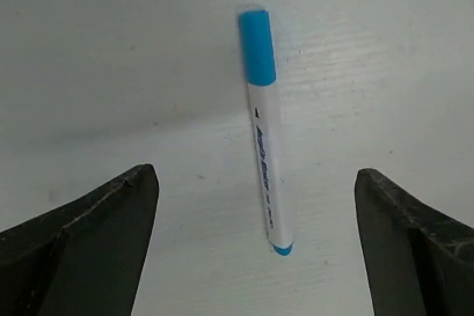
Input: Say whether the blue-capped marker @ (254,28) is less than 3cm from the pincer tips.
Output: no
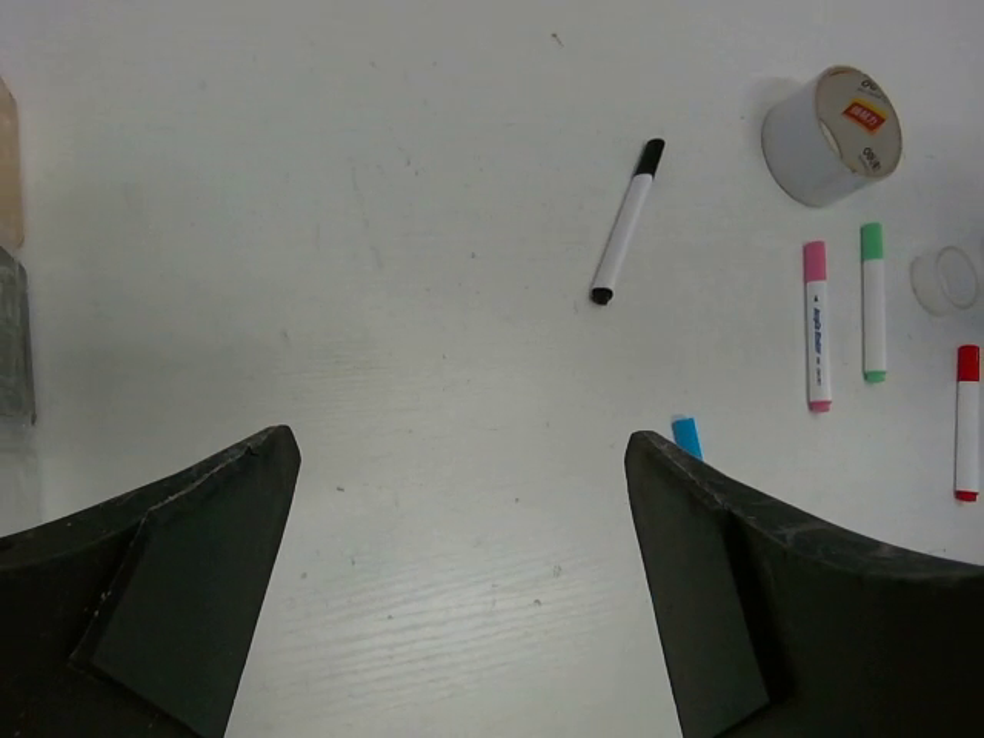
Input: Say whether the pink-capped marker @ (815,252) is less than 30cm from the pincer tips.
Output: no
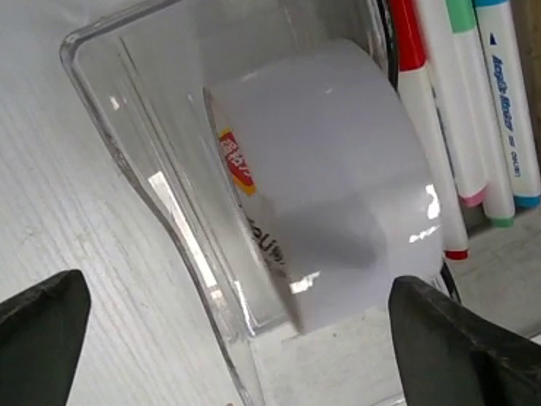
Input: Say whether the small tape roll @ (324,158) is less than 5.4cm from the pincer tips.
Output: yes
